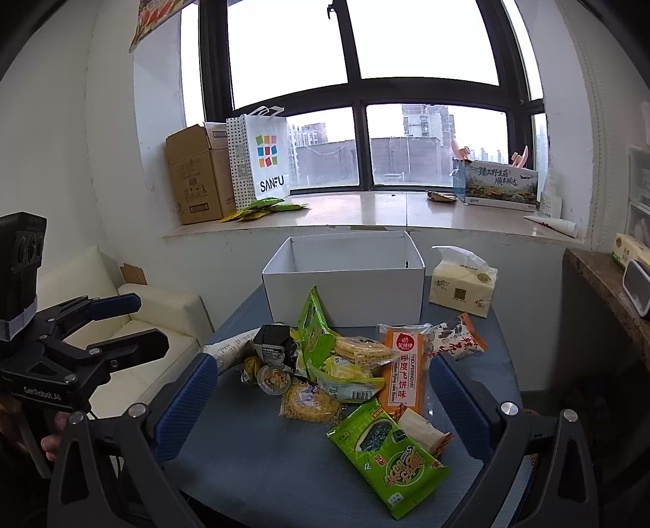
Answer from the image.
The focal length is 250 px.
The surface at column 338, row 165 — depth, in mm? around 1136 millimetres
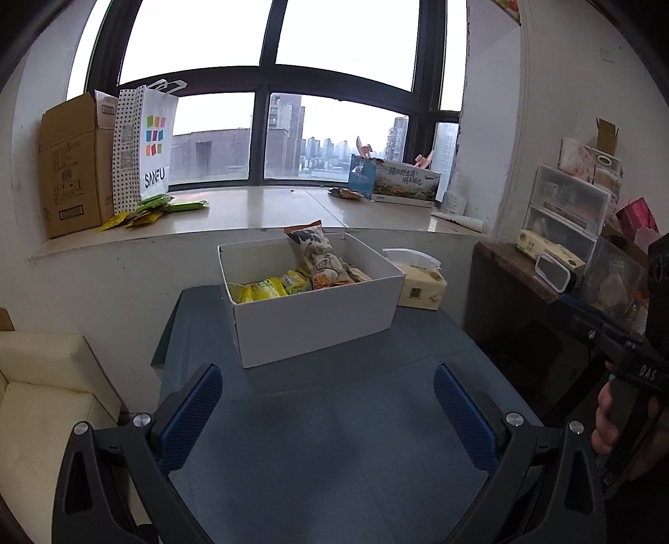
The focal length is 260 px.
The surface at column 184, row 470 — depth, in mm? around 208 millimetres
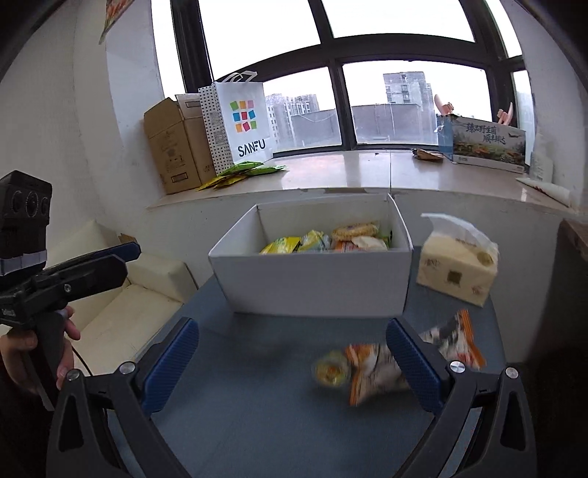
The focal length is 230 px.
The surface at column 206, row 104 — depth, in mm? around 680 millimetres
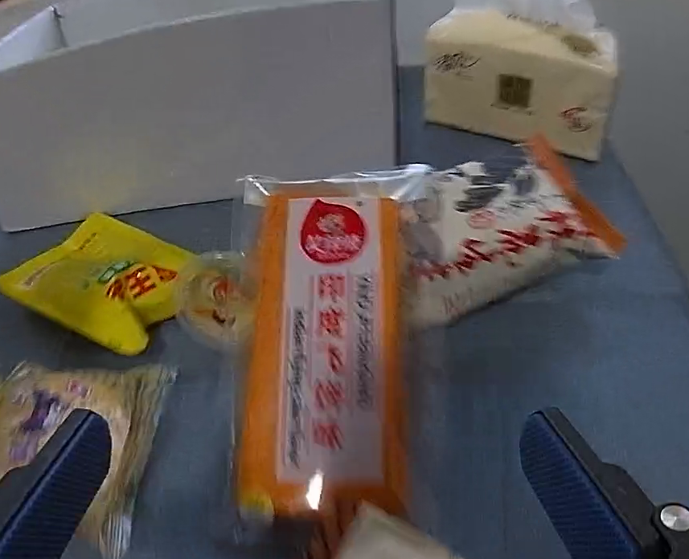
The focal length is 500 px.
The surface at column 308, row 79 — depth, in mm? around 251 millimetres
